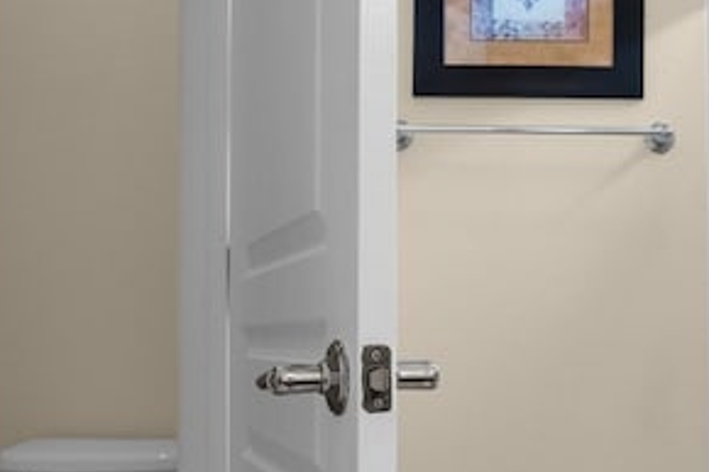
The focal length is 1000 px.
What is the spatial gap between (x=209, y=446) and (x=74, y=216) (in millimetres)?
870

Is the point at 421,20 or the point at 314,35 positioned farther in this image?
the point at 421,20

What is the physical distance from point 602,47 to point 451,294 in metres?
0.62

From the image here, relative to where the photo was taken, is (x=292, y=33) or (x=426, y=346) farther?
(x=426, y=346)

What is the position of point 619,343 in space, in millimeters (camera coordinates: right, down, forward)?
(564, 227, 2075)

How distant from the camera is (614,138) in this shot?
6.94ft

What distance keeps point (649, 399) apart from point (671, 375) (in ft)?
0.23

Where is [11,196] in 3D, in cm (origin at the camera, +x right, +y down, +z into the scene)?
(-71, -7, 228)

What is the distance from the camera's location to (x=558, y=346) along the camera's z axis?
6.87 feet

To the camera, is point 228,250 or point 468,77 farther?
point 468,77

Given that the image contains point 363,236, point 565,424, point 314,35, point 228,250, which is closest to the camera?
point 363,236

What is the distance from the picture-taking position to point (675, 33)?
2.11 metres

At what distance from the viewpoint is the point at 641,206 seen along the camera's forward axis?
2.09 m

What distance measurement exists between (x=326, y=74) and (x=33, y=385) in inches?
60.8

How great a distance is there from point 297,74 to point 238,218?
451 millimetres

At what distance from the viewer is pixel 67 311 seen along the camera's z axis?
224 centimetres

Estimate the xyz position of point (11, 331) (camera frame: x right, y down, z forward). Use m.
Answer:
(-0.71, 0.21, 2.25)

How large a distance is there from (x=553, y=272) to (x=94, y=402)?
1.01m

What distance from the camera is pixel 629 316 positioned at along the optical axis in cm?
208

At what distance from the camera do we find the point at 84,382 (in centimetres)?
222

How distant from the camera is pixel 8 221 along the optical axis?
2.27 meters

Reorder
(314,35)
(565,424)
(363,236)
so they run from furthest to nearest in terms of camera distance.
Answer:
(565,424) > (314,35) > (363,236)

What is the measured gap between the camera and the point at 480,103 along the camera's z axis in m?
2.17
